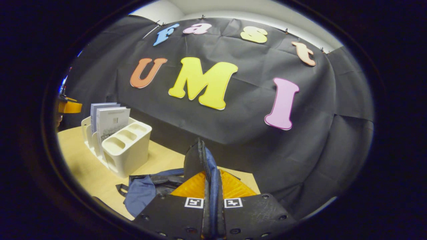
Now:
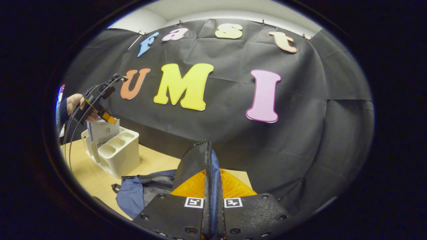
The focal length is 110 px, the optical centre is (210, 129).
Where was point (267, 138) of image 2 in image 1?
[278, 143]
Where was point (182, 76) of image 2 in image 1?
[203, 72]
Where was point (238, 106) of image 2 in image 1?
[257, 110]
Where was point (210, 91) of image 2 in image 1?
[231, 91]
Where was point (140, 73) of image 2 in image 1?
[155, 63]
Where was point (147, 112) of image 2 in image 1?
[160, 104]
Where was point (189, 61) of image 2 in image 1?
[212, 58]
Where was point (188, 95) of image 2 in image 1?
[208, 92]
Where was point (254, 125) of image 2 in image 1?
[270, 131]
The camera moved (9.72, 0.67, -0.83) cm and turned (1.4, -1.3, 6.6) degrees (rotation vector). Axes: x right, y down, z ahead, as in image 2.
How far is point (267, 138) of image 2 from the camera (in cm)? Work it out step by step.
Match in image 1: (278, 143)
Lens distortion: too large to triangulate
Depth by eye ≈ 50.6 cm
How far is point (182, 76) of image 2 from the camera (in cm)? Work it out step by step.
Match in image 1: (203, 72)
Lens distortion: too large to triangulate
Depth by eye ≈ 55.7 cm
